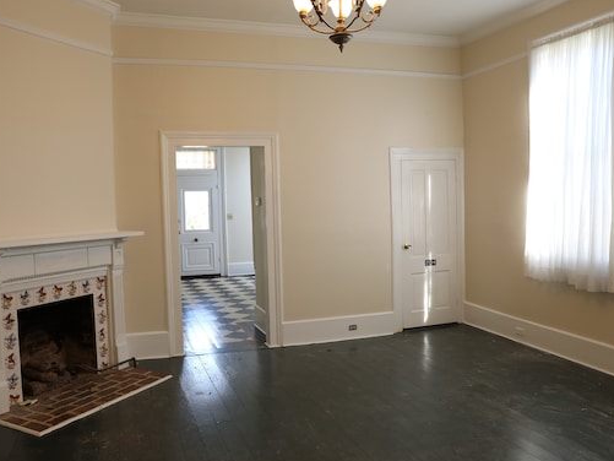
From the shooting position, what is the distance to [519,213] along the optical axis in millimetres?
5404

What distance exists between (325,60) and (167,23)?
1696 mm

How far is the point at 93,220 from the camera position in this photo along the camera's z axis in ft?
14.4

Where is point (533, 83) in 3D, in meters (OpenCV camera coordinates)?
(2.21, -1.43, 5.05)

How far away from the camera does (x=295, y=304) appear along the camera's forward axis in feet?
17.9

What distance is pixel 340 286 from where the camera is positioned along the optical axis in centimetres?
564

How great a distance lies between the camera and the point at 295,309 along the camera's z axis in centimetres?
545

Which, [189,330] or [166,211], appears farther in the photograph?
[189,330]

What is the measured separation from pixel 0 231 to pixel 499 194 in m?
4.83

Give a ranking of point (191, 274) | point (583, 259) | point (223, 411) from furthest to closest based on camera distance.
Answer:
point (191, 274)
point (583, 259)
point (223, 411)

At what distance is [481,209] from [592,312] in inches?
66.4

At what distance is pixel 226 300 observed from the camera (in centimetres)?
779

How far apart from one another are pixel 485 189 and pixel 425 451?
137 inches

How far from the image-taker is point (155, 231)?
4928 mm

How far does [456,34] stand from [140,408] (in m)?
5.19

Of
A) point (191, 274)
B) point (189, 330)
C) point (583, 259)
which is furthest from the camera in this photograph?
point (191, 274)

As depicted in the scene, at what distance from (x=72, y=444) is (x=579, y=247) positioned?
14.2ft

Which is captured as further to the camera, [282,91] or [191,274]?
[191,274]

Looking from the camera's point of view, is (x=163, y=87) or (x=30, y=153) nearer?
(x=30, y=153)

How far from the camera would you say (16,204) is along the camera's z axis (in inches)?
147

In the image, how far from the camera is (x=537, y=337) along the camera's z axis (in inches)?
205

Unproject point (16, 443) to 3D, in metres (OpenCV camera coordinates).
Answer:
(-1.89, 1.38, 3.19)

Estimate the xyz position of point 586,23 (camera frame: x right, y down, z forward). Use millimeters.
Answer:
(2422, -1797, 4511)
